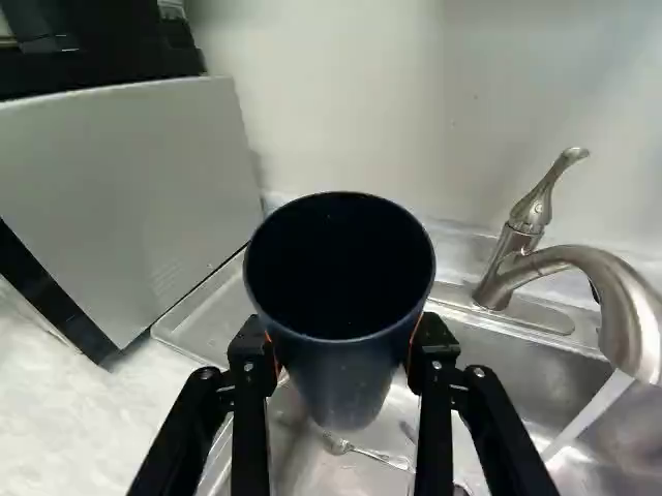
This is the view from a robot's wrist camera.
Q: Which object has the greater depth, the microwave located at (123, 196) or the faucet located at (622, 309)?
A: the microwave
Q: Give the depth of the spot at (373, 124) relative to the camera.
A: 16.9 inches
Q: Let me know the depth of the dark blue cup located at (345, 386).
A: 4.0 inches
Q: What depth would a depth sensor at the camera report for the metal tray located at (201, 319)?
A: 16.1 inches
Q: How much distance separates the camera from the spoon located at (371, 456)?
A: 16.9 inches
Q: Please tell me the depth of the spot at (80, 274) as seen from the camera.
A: 10.6 inches
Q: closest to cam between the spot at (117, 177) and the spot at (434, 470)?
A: the spot at (434, 470)
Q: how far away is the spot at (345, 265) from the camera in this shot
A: 5.6 inches
